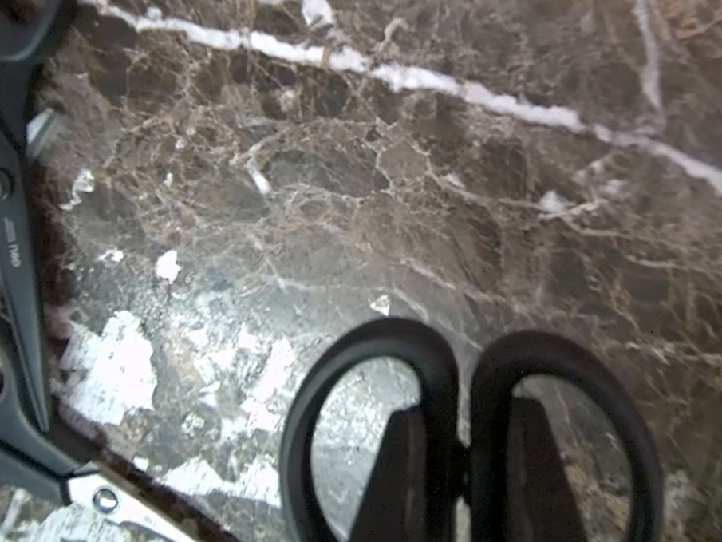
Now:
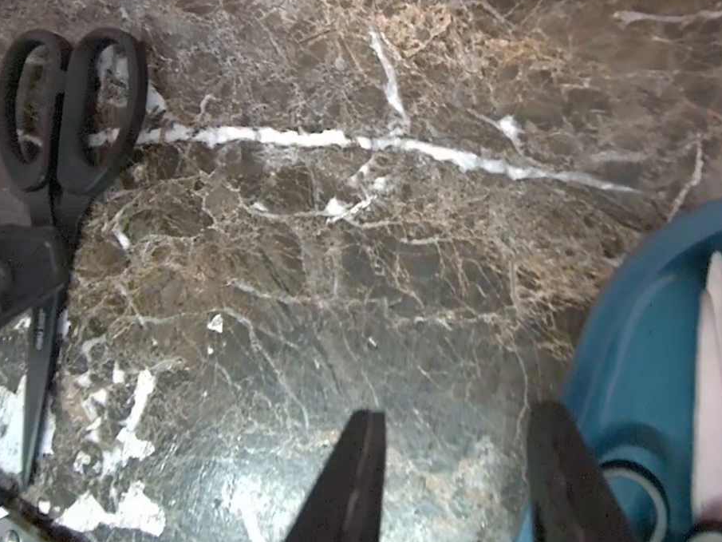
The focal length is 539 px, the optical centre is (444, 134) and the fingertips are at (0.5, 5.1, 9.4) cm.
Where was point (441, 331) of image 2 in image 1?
[655, 362]
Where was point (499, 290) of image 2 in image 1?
out of view
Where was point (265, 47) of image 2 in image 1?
out of view
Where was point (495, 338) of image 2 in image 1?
[713, 380]
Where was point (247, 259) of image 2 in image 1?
[430, 239]
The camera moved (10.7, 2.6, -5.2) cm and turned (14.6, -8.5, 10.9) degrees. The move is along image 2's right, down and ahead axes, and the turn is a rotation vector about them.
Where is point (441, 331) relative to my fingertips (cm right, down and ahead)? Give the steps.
Same point in image 1: (655, 362)
Lens distortion: small
Corrected for the turn = (655, 362) rotated by (-14.6, 8.5, -10.9) degrees = (863, 510)
Parallax in x = 863 - 441 = 422 px
Pixels from centre = 863 - 444 = 419 px
Depth = (focal length * move right - pixels from centre * move ahead) / parallax = (539 * 10.7 - 419 * (-5.2)) / 422 = (5767.3 - (-2178.8)) / 422 = 7946.1 / 422 = 18.8 cm
Right of the camera: about -0.1 cm
Down from the camera: about 6.4 cm
From the fingertips = (right, down, depth) - fingertips = (-0.1, 6.4, 18.8) - (0.5, 5.1, 9.4) = (-0.6, 1.3, 9.4) cm
If I closed now, would that point be between the fingertips? no
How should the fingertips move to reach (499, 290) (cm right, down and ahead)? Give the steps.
Same point in image 1: out of view, so can't triangulate
Estimated depth: about 18.8 cm
Right of the camera: about 1.9 cm
Down from the camera: about 5.1 cm
From the fingertips = (right, down, depth) - fingertips = (1.9, 5.1, 18.8) - (0.5, 5.1, 9.4) = (1.4, 0.0, 9.4) cm
If I closed now, would that point be between the fingertips? no
